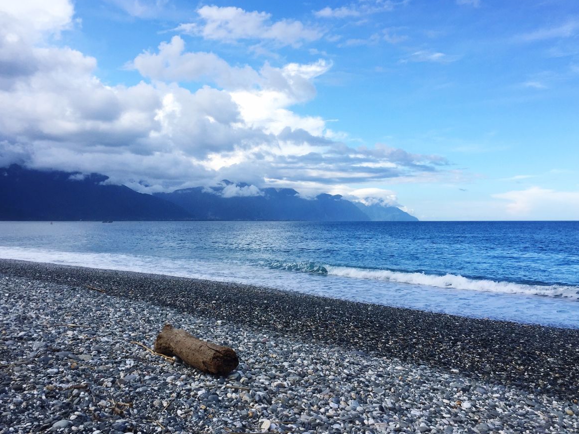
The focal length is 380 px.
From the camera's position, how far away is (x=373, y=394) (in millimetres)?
8152

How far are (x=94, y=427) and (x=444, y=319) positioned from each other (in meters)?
14.8

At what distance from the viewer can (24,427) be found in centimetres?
562

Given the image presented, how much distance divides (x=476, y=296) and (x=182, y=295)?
18.4 meters

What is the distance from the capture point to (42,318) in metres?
12.2

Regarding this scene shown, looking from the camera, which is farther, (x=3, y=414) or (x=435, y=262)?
(x=435, y=262)

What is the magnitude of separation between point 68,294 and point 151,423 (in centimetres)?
1377

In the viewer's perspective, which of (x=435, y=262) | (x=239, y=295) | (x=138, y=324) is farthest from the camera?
(x=435, y=262)

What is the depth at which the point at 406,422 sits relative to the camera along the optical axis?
23.1ft

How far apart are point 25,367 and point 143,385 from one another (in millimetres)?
2589

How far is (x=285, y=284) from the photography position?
27133mm

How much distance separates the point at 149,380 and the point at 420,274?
27598mm

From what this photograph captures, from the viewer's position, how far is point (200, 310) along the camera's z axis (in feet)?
53.2

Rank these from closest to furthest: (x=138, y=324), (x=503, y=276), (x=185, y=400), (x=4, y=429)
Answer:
(x=4, y=429) → (x=185, y=400) → (x=138, y=324) → (x=503, y=276)

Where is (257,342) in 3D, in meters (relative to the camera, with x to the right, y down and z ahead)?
(-0.95, 3.78, 11.45)

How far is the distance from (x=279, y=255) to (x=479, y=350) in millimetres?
38962

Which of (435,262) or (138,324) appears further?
(435,262)

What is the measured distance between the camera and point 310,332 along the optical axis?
43.5 ft

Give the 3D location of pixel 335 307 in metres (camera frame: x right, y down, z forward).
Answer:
(2.15, 4.25, 17.94)

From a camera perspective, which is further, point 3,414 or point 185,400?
point 185,400

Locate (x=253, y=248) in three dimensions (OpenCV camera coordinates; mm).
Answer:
(-5970, 5204, 62988)

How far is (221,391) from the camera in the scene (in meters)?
7.67

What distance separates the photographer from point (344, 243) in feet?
249
